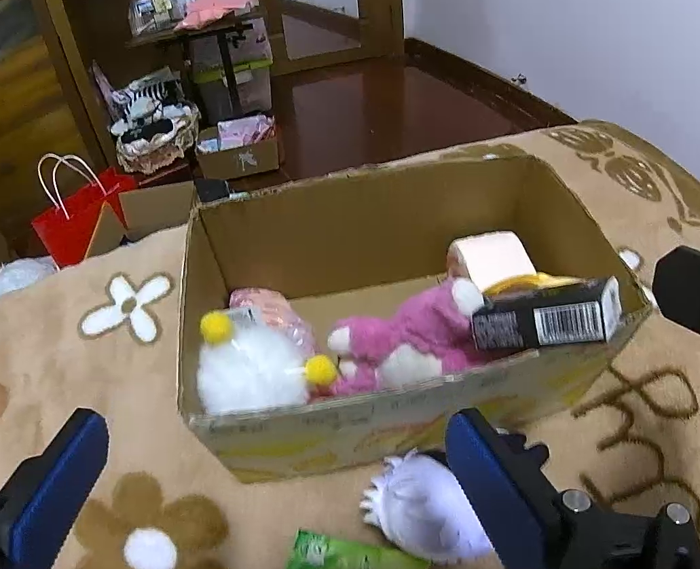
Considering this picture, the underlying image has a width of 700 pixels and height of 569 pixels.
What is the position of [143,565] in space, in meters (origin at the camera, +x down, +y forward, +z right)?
(0.176, 0.192, -0.119)

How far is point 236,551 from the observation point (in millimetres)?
208

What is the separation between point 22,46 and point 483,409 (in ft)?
4.471

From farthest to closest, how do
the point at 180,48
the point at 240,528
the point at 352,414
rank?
the point at 180,48 > the point at 240,528 > the point at 352,414

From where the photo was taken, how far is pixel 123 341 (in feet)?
1.014

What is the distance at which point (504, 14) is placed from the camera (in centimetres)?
137.2

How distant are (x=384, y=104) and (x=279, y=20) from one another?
0.623 metres

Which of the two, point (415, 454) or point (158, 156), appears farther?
point (158, 156)

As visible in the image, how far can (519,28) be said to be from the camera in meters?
1.346

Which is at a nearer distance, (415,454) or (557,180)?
(415,454)

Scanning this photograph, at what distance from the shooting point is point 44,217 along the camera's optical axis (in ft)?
2.248

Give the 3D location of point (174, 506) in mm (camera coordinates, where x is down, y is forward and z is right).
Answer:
(143, 223, -107)

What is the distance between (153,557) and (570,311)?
0.264m

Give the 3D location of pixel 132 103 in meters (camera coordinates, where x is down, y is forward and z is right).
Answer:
(-0.552, 1.044, -0.627)

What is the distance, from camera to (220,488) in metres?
0.235

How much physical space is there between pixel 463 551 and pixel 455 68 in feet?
6.676

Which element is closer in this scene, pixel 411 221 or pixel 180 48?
pixel 411 221

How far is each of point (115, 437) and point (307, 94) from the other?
66.79 inches

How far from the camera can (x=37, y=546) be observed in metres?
0.052

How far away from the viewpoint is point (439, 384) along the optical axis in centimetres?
16.5

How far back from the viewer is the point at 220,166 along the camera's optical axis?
3.721 ft

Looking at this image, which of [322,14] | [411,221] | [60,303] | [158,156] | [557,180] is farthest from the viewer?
[322,14]

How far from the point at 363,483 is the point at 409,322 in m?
0.108
